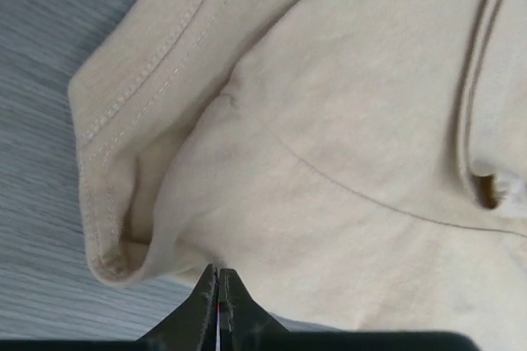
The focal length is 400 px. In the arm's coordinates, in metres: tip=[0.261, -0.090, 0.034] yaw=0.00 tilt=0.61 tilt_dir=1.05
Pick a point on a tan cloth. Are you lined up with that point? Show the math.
Tan cloth: at (338, 141)
Going straight down, the gripper lands at: (203, 252)
Gap right in the picture ≈ 0.061 m
Gap up in the picture ≈ 0.044 m
Picture right, in the arm's axes = (cos(yaw), sin(yaw)) = (cos(0.00), sin(0.00)) = (1.000, 0.000)
Picture up, in the arm's axes = (-sin(yaw), cos(yaw)) = (0.000, 1.000)
Move = gap right × picture right + gap up × picture up = 0.061 × (1.000, 0.000) + 0.044 × (0.000, 1.000) = (0.061, 0.044) m
Goal = tip + move = (0.261, -0.090) + (0.061, 0.044) = (0.322, -0.046) m
Length of the move = √(0.061² + 0.044²) = 0.075 m
Lined up (within 0.02 m)? 0.075 ≥ 0.02, so no
